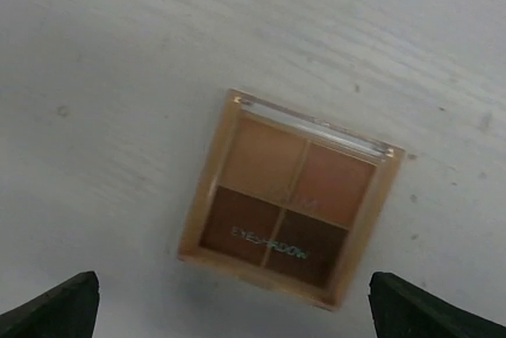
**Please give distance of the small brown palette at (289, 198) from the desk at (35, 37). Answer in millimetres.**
The distance of the small brown palette at (289, 198) from the desk at (35, 37) is about 113 millimetres.

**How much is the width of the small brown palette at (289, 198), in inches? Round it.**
To grasp the small brown palette at (289, 198), the gripper must open about 3 inches.

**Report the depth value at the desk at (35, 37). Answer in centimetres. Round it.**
The z-distance from the camera to the desk at (35, 37) is 17 centimetres.

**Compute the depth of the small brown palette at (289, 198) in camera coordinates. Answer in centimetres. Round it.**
The camera is separated from the small brown palette at (289, 198) by 17 centimetres.

